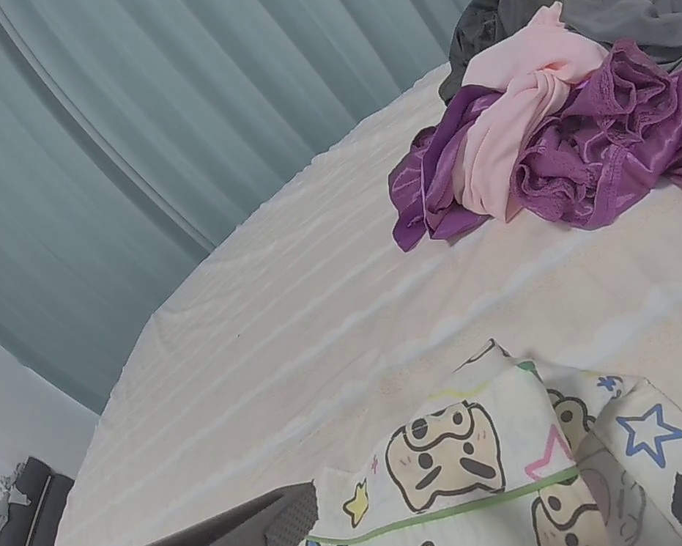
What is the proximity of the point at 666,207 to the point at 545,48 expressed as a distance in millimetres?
160

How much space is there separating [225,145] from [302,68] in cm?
40.9

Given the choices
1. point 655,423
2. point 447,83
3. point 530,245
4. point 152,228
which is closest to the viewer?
point 655,423

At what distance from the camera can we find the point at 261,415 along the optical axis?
33.6 cm

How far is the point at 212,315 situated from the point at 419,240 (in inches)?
20.14

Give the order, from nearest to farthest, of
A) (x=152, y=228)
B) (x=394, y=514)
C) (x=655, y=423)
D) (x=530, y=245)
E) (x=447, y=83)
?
(x=655, y=423) → (x=394, y=514) → (x=530, y=245) → (x=447, y=83) → (x=152, y=228)

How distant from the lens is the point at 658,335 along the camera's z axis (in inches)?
4.82

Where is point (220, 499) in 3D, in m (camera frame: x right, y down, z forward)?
(-0.113, 0.183, 0.300)

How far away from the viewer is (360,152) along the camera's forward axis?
0.809m

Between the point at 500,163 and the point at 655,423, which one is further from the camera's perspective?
the point at 500,163

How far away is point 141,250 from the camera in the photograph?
1.722 metres

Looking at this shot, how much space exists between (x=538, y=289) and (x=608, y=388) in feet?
0.273

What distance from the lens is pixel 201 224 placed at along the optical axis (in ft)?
5.442

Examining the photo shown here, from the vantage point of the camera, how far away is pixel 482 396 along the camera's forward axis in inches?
5.17

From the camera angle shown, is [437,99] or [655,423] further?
[437,99]

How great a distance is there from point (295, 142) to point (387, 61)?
448 millimetres

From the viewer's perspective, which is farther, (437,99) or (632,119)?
(437,99)

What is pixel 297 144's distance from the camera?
4.837 feet

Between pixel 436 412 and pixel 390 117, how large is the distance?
0.823m

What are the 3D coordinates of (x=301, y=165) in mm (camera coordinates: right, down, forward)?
(-165, -410, 1515)

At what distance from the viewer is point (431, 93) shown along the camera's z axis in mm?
754

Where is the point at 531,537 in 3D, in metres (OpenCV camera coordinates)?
(0.052, 0.081, 0.089)

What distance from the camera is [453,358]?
211 mm
